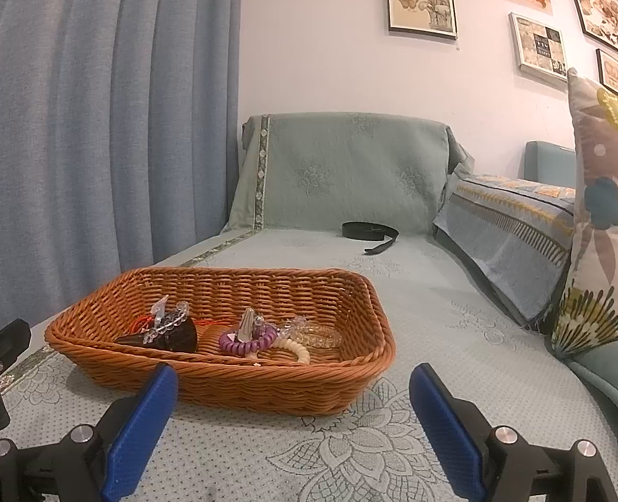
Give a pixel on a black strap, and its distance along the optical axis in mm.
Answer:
[370, 231], 995 mm

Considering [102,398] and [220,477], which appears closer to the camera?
[220,477]

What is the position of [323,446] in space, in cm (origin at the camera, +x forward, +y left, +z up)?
(19.0, -1.1, -13.2)

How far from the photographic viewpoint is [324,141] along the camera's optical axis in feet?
3.72

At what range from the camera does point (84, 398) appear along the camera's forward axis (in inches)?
8.39

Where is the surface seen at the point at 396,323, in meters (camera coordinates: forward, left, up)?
(0.386, -0.110, -0.089)

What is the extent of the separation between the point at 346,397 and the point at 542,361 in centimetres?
27.6

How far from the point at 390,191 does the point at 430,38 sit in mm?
760

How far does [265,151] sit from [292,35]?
58.7 centimetres

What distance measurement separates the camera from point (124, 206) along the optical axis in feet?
2.28

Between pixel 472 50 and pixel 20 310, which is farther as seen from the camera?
pixel 472 50

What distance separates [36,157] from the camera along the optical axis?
39.7cm

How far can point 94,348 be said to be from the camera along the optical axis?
0.19 metres

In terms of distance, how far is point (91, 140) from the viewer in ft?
1.76

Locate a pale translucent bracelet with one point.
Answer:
[323,334]

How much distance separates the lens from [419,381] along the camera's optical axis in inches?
3.76

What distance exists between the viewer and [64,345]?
188 millimetres

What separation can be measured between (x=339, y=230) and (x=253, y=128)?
531mm

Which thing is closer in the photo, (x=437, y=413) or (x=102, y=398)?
(x=437, y=413)
